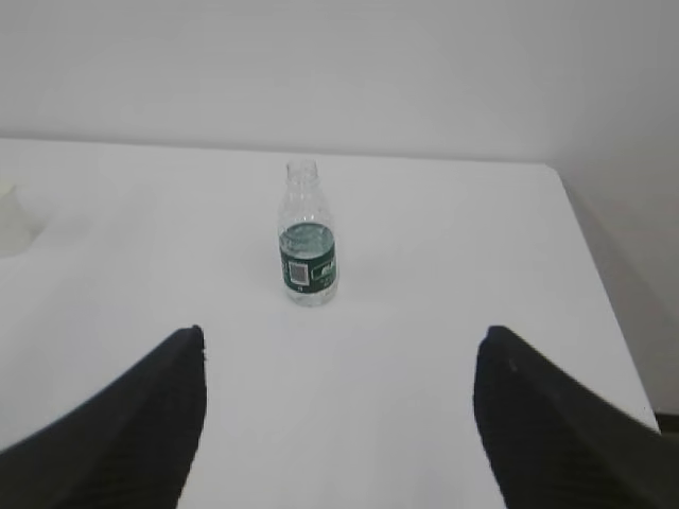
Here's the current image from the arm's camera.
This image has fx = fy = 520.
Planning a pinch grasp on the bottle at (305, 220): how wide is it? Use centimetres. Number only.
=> 5.4
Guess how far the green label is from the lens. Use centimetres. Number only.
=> 54.1
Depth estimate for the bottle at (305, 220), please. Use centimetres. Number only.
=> 51.8
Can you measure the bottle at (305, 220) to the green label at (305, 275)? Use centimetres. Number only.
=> 6.1
